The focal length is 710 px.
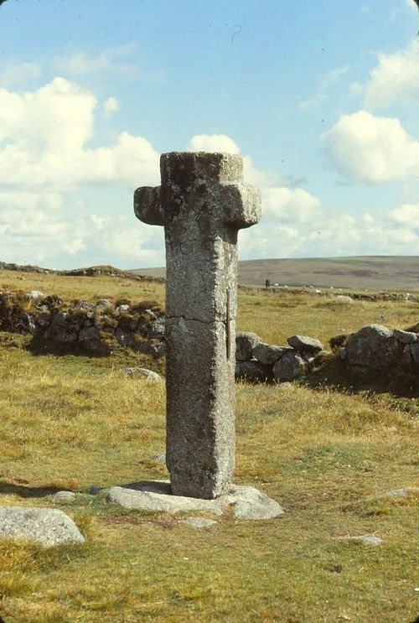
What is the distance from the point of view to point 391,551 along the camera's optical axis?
873 centimetres

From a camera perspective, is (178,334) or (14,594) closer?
(14,594)

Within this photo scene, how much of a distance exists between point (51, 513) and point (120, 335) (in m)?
18.5

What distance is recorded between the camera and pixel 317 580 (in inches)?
304

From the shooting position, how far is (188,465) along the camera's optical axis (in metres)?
11.5

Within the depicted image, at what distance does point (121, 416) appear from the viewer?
17.9 meters

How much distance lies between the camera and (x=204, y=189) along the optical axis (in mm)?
11000

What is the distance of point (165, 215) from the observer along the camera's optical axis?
11344 millimetres

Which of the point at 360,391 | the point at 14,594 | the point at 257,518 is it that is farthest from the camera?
the point at 360,391

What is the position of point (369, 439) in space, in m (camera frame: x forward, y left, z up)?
(16.11, -3.66, -2.92)

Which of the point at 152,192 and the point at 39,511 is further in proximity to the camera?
the point at 152,192

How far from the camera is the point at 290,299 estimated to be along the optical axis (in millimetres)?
43312

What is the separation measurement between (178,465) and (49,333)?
17973mm

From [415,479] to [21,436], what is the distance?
27.1 ft

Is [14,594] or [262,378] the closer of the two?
[14,594]

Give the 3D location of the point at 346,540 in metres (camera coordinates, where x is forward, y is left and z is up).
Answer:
(9.22, -1.79, -2.99)

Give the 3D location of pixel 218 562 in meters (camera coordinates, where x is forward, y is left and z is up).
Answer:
(8.38, -0.10, -2.97)

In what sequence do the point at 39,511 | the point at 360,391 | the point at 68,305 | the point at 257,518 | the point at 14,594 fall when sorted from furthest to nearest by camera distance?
the point at 68,305
the point at 360,391
the point at 257,518
the point at 39,511
the point at 14,594

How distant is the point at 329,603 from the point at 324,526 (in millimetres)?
3087

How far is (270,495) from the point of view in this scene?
480 inches

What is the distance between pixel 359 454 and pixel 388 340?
26.7 feet

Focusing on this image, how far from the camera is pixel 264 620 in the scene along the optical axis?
670 centimetres

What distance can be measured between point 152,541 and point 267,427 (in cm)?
830
